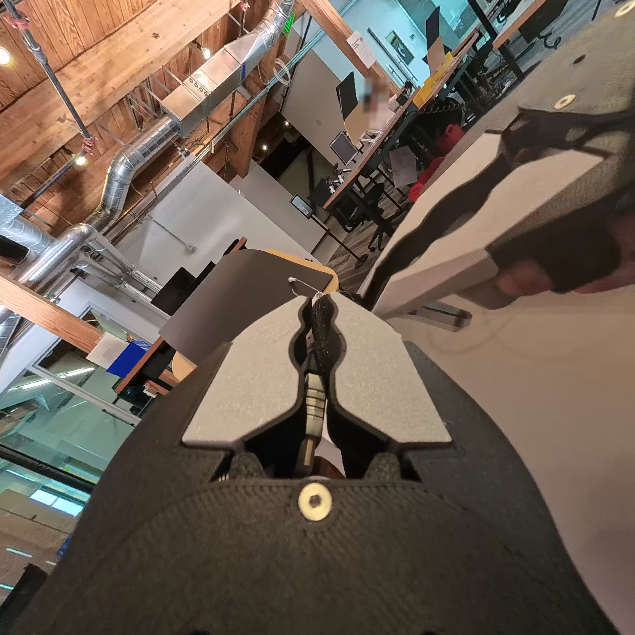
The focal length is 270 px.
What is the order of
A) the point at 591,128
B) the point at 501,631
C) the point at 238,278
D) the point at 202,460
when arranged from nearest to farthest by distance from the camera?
the point at 501,631 < the point at 202,460 < the point at 591,128 < the point at 238,278

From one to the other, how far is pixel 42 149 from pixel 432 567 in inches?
146.30

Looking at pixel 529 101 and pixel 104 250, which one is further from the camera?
pixel 104 250

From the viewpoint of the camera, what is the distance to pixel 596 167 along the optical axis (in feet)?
0.283

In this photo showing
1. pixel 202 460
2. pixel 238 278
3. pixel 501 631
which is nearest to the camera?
pixel 501 631

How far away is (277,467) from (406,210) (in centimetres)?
364.1

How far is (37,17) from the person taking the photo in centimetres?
206.7

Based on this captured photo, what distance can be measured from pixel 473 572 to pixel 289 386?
5.2cm

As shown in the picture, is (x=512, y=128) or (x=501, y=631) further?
(x=512, y=128)

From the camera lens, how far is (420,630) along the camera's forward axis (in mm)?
36

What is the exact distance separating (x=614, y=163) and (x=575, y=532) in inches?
9.94

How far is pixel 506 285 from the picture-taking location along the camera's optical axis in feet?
0.411

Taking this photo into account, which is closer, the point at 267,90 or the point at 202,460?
the point at 202,460

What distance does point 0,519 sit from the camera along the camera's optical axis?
2.425 metres

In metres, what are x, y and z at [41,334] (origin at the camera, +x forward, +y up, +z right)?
(3.192, -0.200, -3.311)

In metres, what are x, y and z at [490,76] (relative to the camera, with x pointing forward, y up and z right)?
(3.403, 3.073, 2.207)

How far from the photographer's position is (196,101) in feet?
9.985

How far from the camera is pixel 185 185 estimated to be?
4.510 meters

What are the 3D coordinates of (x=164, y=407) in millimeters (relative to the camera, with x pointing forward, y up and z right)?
(71, -24, -41)

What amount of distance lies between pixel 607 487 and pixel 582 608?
246 mm

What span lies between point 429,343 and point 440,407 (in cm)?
40.7

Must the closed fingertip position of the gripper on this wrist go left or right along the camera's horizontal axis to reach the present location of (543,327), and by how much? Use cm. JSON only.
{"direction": "right", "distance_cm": 26.1}

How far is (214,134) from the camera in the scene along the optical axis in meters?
4.702

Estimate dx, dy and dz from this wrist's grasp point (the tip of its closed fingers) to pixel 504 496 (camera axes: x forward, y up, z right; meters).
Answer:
(-0.090, -0.046, 0.037)

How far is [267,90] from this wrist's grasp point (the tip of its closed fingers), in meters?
6.098

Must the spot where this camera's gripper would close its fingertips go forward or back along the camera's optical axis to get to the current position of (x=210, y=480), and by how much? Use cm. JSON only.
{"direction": "back", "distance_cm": 8.7}

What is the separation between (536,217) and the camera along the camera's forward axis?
9.4cm
